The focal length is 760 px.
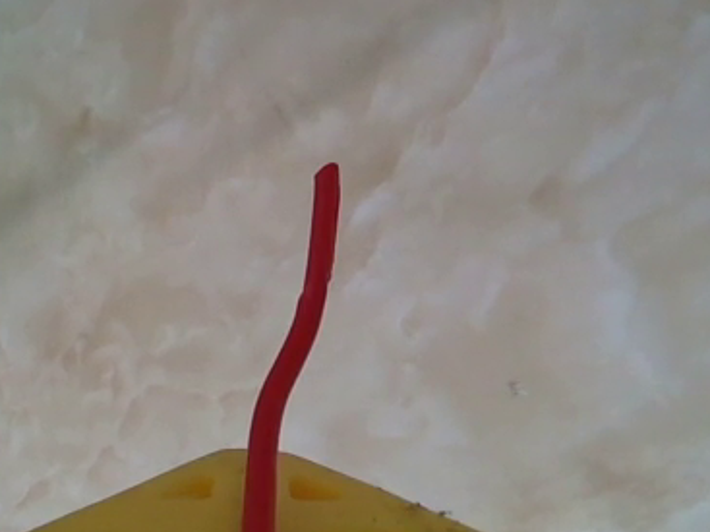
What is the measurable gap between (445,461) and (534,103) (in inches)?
4.40

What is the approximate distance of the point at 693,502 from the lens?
0.226 metres

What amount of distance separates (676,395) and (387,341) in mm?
81

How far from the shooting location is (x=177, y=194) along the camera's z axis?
265 millimetres

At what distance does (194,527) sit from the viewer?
0.238 feet

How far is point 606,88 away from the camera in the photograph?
0.722 ft

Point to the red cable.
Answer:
(310, 304)

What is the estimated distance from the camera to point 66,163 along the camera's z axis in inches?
10.97

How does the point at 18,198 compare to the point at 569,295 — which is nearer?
the point at 569,295

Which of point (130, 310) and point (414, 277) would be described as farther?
point (130, 310)

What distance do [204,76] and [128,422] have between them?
131 millimetres

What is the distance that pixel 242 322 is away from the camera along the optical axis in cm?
26.3

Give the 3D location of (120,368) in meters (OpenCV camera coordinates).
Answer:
(-0.088, 0.039, 0.281)

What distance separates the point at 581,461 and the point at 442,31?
0.132 metres

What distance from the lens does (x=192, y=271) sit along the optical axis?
26.7cm

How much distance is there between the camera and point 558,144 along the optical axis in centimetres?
22.6

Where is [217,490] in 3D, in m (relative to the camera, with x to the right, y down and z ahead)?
(-0.015, 0.024, 0.081)
